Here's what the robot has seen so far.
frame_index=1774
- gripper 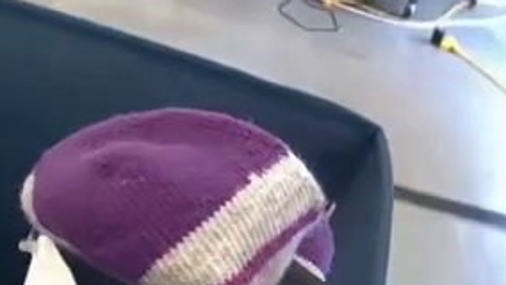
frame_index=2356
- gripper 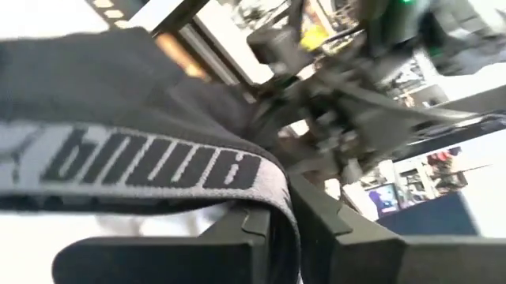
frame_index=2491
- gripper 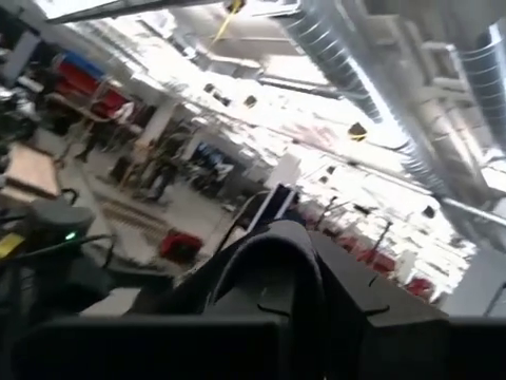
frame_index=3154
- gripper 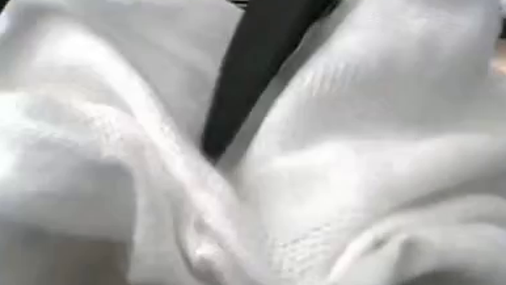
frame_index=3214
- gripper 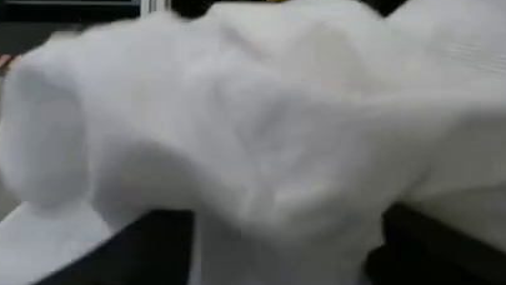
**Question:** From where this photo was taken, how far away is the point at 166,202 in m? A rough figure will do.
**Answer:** 0.09

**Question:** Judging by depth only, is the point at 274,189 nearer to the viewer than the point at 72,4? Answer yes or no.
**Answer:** Yes

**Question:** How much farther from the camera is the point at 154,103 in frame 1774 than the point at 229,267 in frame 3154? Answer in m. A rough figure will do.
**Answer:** 0.24

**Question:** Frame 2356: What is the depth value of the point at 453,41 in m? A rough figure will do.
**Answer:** 0.20

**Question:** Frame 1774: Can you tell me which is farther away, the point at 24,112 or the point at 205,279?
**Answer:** point at 24,112

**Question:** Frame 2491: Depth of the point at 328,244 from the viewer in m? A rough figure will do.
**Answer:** 0.09

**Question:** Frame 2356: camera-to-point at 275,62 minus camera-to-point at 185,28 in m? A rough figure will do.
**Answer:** -0.14

